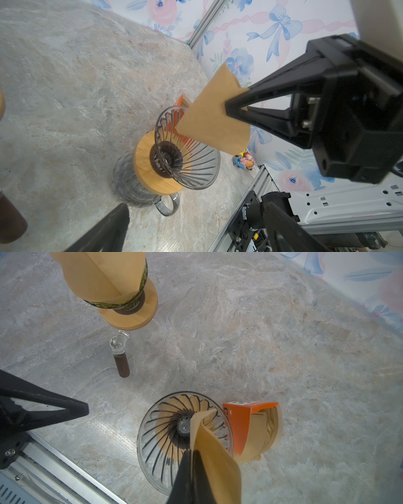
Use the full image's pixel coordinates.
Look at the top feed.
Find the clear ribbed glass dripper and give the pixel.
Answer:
[187,153]

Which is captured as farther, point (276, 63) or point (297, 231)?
point (276, 63)

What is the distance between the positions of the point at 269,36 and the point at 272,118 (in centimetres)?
61.8

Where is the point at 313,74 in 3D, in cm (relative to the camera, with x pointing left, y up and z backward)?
(-7.7, 3.4, -9.3)

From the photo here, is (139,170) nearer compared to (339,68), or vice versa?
(339,68)

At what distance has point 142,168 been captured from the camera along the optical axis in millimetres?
198

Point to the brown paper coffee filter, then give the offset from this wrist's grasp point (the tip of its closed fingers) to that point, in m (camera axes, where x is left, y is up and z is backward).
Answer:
(216,121), offset (-0.021, 0.058, -0.067)

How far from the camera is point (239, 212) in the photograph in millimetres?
423

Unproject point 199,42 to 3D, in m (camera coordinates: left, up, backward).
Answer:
(-0.008, 0.459, -0.802)

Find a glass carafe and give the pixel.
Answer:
(128, 185)

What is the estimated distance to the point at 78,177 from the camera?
0.234m

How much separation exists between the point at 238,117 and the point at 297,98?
0.050m

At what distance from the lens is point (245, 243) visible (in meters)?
0.388

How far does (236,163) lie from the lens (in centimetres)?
53.2

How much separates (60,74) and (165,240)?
37.6 centimetres

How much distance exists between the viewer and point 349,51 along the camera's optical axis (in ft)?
0.323

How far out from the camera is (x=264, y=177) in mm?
645

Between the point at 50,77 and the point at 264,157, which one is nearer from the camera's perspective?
the point at 50,77

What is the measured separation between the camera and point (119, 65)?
39.8 centimetres

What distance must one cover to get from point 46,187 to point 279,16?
81.7 cm
